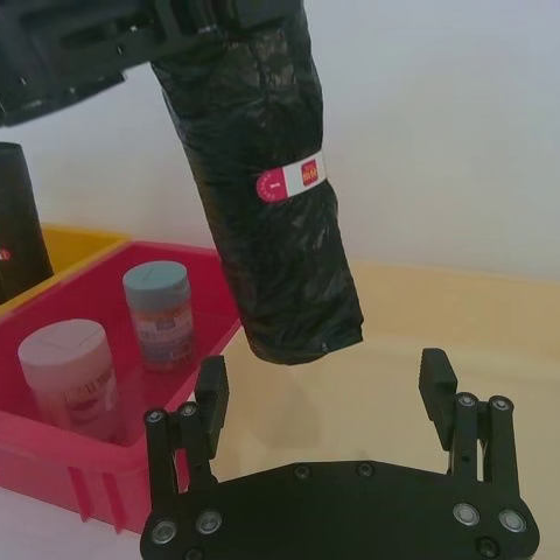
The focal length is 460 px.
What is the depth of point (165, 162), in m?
0.457
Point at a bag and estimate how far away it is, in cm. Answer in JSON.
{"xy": [242, 96], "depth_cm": 12.8}
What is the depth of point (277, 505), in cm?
10.6
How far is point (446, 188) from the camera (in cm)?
37.7
